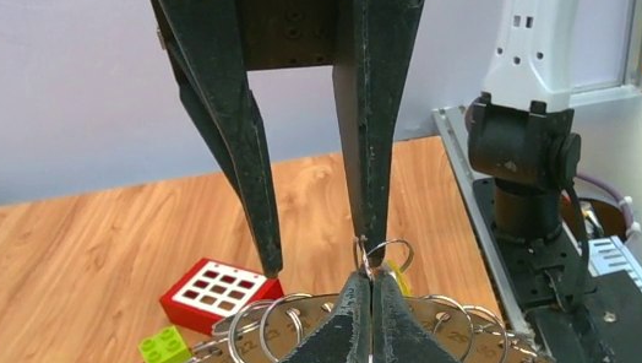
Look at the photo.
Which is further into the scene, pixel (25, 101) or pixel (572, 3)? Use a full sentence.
Comparing how far pixel (25, 101) and pixel (572, 3) are from the camera, the farther is pixel (25, 101).
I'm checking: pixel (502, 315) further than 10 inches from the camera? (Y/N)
Y
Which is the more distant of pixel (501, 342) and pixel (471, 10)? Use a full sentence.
Of the pair pixel (501, 342) and pixel (471, 10), the one farther out is pixel (471, 10).
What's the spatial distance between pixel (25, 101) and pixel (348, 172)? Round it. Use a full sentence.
Measured in 3D, the distance from pixel (25, 101) to pixel (348, 172) is 30 inches.
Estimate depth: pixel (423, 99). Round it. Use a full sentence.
Looking through the camera, pixel (423, 99) is about 31 inches away.
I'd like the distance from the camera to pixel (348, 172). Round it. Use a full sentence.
Looking through the camera, pixel (348, 172) is about 7 inches away.
